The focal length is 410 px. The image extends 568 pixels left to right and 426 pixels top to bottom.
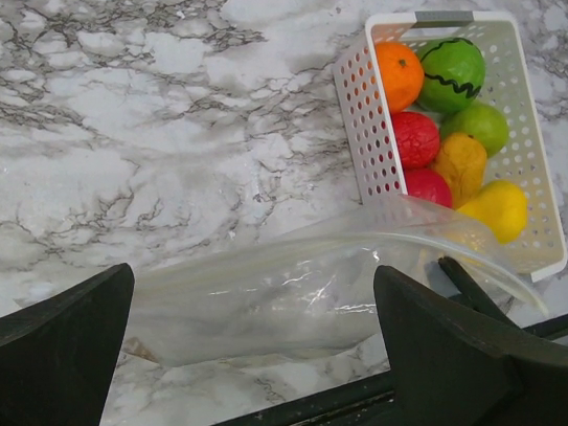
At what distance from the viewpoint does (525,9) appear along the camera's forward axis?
610 mm

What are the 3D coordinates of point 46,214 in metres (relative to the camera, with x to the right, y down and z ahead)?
(-0.202, 0.001, 0.341)

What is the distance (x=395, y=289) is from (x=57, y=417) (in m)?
0.10

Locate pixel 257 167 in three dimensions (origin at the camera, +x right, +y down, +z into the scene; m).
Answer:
(-0.027, -0.046, 0.421)

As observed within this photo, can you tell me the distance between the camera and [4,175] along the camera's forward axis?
33.1cm

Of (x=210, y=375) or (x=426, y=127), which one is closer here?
(x=210, y=375)

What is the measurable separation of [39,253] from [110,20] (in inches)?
8.74

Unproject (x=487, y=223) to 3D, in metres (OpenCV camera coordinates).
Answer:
(0.232, 0.012, 0.471)

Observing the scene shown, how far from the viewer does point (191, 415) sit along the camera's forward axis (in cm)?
37.1

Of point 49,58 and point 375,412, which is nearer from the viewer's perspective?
point 49,58

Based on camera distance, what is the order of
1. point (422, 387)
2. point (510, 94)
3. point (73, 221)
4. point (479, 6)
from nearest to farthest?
point (422, 387) < point (73, 221) < point (510, 94) < point (479, 6)

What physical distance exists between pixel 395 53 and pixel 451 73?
6.8 cm

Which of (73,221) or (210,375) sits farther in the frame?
(210,375)

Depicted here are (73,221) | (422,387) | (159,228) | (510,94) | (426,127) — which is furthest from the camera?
(510,94)

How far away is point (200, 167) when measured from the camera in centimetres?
39.7

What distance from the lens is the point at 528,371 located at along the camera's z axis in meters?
0.06

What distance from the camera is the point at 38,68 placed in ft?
1.15

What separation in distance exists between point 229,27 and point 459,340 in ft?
1.36

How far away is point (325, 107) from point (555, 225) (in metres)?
0.29

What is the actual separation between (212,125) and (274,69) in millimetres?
95

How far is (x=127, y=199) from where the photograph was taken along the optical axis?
0.37m

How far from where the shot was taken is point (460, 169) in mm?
435

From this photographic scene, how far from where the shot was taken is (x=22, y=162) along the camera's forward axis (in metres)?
0.34
